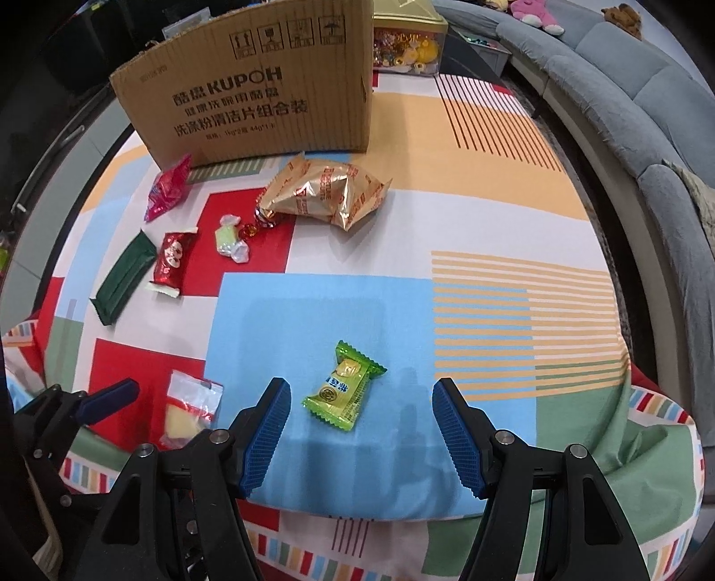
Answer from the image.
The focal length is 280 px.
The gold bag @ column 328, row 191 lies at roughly 6 inches from the camera.
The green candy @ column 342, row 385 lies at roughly 6 inches from the camera.
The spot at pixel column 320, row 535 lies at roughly 5 inches from the camera.
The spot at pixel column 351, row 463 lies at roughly 6 inches from the camera.
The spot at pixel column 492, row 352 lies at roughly 6 inches from the camera.
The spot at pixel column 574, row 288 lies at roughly 7 inches from the camera.
